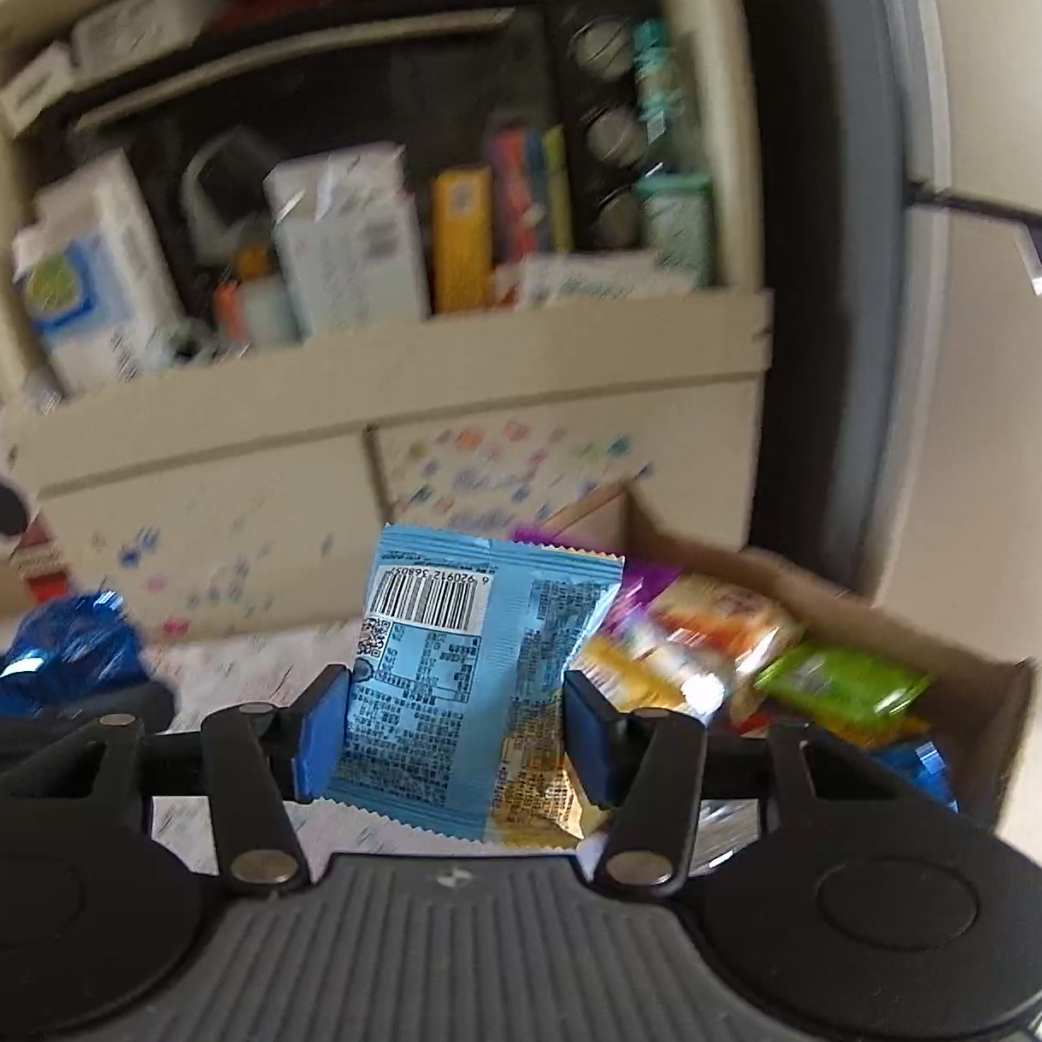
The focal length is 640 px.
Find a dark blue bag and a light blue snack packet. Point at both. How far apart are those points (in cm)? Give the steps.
Dark blue bag: pixel (62, 650), depth ≈ 16.3 cm
Light blue snack packet: pixel (463, 678), depth ≈ 13.6 cm
Gap in the image plane ≈ 12.0 cm
Depth gap = 16.3 − 13.6 = 2.7 cm
Distance = √(gap in the image plane² + depth gap²) = √(12.0² + 2.7²) = 12.3 cm
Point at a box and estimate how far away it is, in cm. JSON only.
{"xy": [900, 625], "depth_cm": 27.5}
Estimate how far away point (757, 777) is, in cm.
7.8
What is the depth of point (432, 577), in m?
0.15
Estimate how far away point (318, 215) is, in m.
0.32
